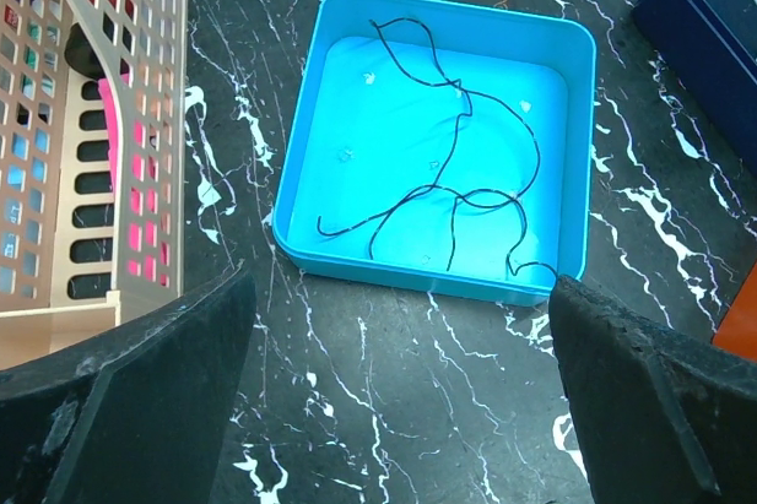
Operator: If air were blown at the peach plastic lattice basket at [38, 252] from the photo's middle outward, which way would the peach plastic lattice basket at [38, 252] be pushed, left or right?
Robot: left
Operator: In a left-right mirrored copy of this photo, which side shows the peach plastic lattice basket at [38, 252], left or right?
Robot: right
